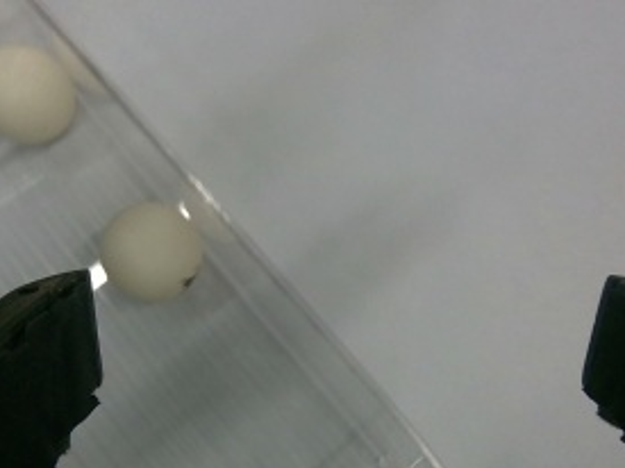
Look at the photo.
Query: How wide should I open the fingers to get around the white table tennis ball located at (148, 239)? Answer in centimetres.
Result: approximately 4.1 centimeters
Query: How far off is the white table tennis ball located at (148, 239) from whoever took this picture? Answer in centimetres.
Result: approximately 20.6 centimeters
